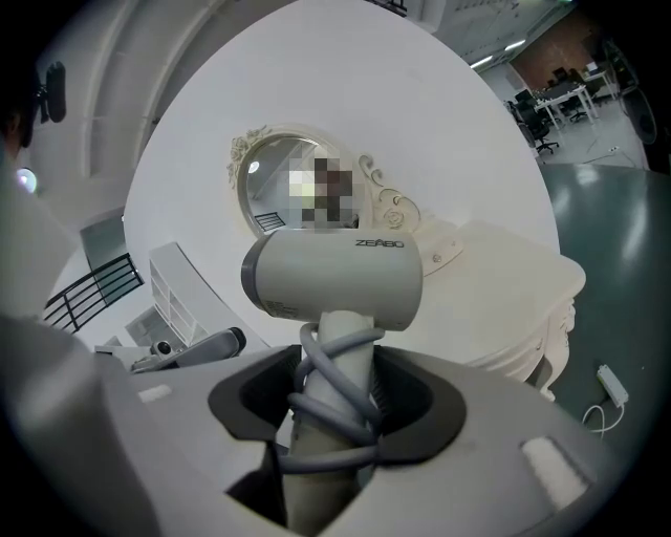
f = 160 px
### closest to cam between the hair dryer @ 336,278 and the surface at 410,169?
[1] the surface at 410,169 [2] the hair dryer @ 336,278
2

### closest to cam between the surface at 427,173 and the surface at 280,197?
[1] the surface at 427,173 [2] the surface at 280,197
1

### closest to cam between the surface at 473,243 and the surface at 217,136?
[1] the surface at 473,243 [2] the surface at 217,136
1

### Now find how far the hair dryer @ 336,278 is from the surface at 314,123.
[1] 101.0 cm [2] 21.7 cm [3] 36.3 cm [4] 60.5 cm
4

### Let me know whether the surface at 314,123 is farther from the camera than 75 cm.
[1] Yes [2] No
2

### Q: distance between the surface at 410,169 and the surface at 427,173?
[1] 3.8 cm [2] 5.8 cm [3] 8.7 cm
2

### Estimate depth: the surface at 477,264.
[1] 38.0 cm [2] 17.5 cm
1

